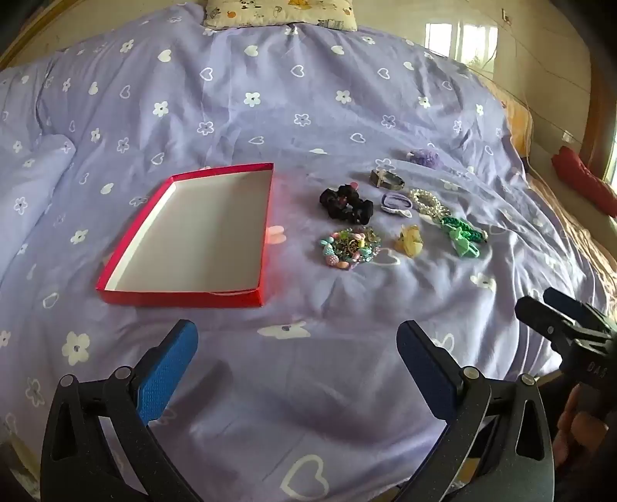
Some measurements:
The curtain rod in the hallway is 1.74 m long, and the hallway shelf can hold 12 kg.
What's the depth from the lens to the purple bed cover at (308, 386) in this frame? 13.7 cm.
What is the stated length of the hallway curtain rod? The hallway curtain rod is stated to be 1.74 m long.
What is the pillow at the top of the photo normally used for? It is normally used to support a person's head while resting or sleeping.
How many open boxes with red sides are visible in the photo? There is one open box with red sides.
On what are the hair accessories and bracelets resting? On the purple patterned bed sheet.
